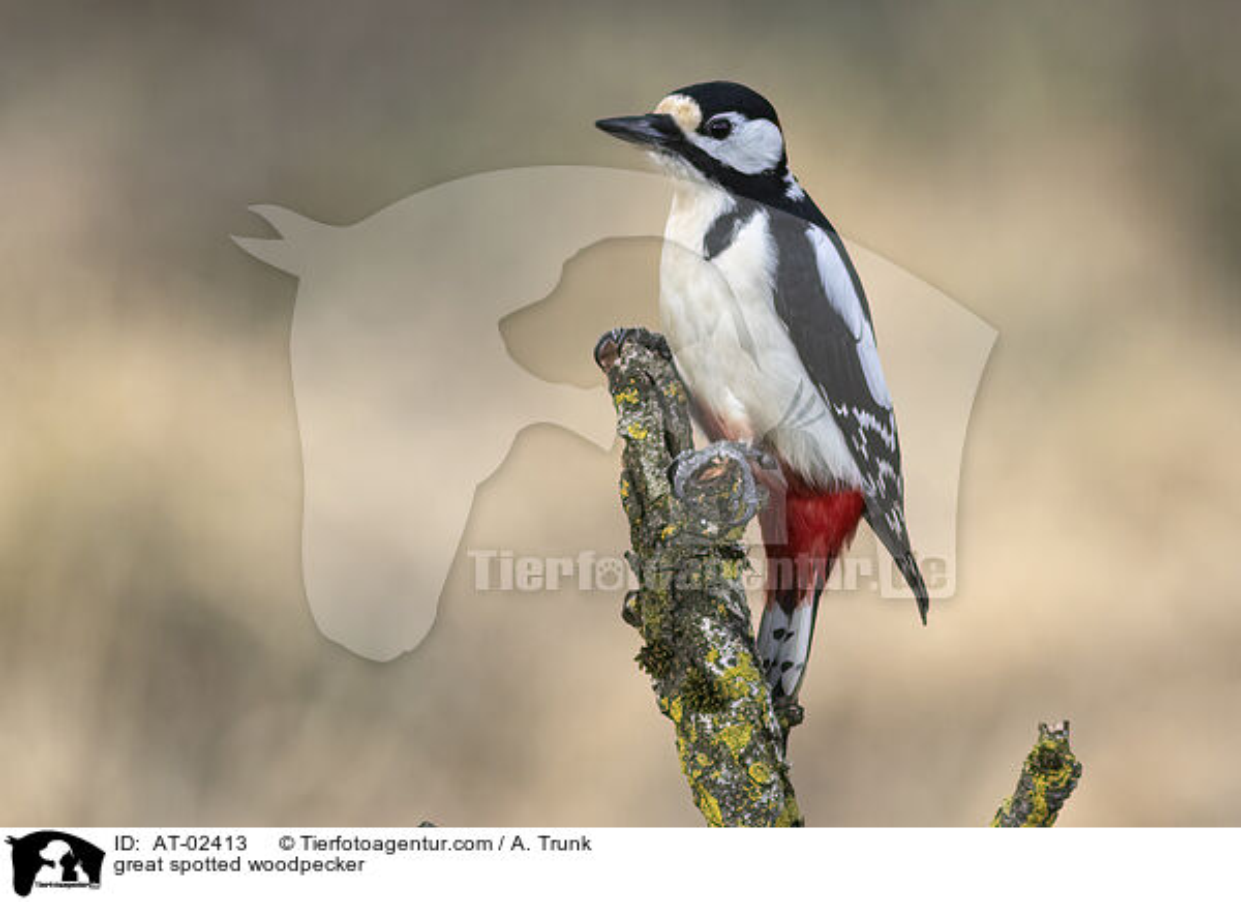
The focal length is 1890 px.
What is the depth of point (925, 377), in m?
0.754
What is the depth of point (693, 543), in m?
0.594
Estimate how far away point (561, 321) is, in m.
0.741
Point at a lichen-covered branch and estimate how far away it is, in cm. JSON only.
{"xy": [695, 590], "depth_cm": 60.3}
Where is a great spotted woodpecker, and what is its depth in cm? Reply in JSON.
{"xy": [776, 348], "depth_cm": 67.2}
